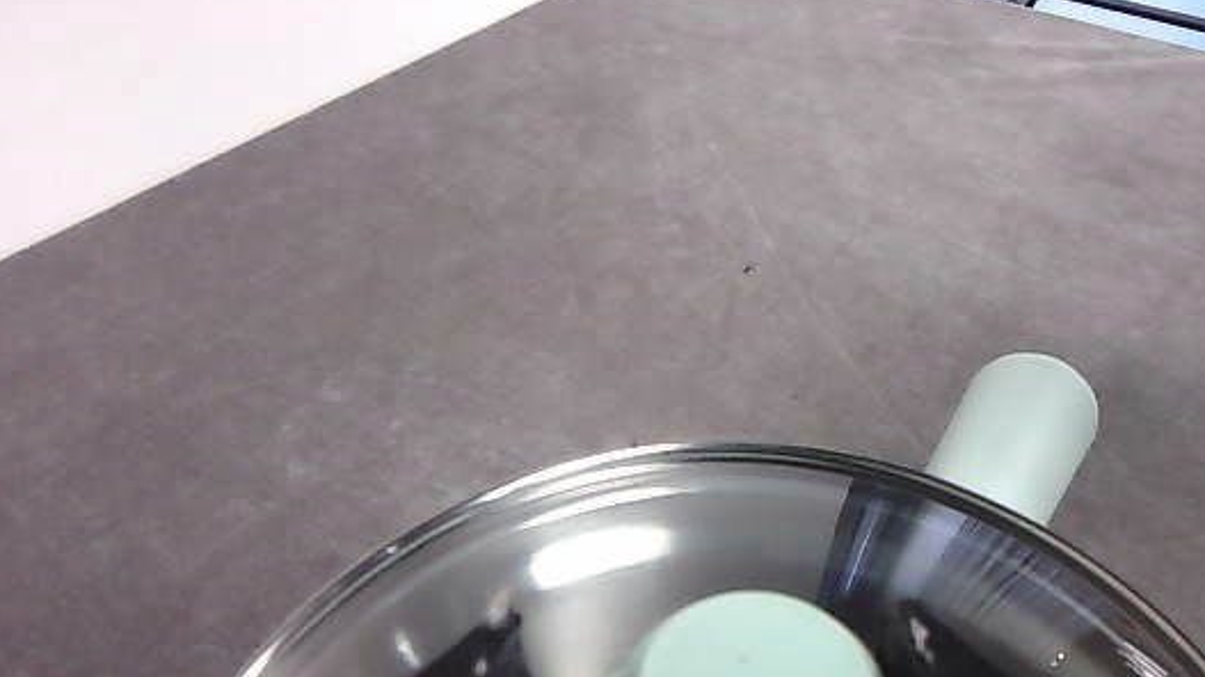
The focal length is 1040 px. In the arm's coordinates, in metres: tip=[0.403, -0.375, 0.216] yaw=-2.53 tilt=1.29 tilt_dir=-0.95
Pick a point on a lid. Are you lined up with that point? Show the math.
Lid: at (593, 547)
Spot straight below the gripper: (713, 639)
Gap right in the image ≈ -0.023 m
Gap up in the image ≈ 0.051 m
Image right, in the arm's axes = (cos(yaw), sin(yaw)) = (cos(-2.53), sin(-2.53)) = (-0.819, -0.574)
Image up, in the arm's axes = (-sin(yaw), cos(yaw)) = (0.574, -0.819)
Move = gap right · image right + gap up · image up = -0.023 · (-0.819, -0.574) + 0.051 · (0.574, -0.819) = (0.048, -0.029) m
Goal = tip + move = (0.403, -0.375) + (0.048, -0.029) = (0.451, -0.404) m
Length of the move = √(0.048² + (-0.029)²) = 0.056 m
Lined up (within 0.02 m)? 0.056 ≥ 0.02, so no
